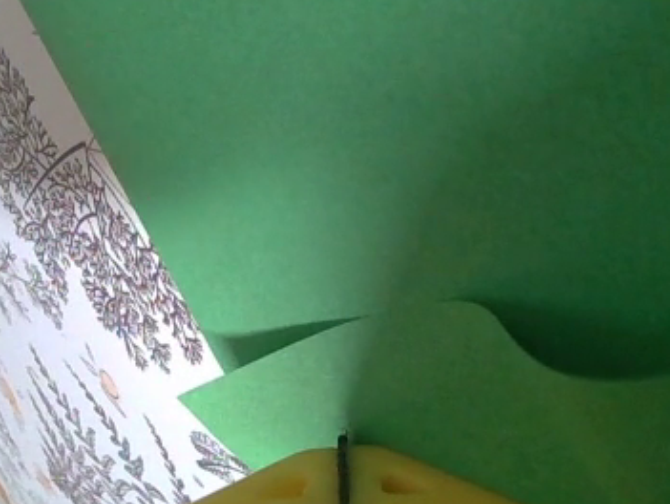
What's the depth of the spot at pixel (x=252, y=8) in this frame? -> Around 7.3 centimeters.
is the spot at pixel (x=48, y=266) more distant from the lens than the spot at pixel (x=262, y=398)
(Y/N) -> Y.
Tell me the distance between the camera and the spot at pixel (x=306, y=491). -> Around 8.0 centimeters.
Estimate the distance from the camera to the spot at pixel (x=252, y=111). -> Around 8.0 centimeters.
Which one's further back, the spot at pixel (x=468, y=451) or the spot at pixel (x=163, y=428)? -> The spot at pixel (x=163, y=428).
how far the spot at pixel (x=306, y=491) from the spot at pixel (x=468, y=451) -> Around 1.8 centimeters.
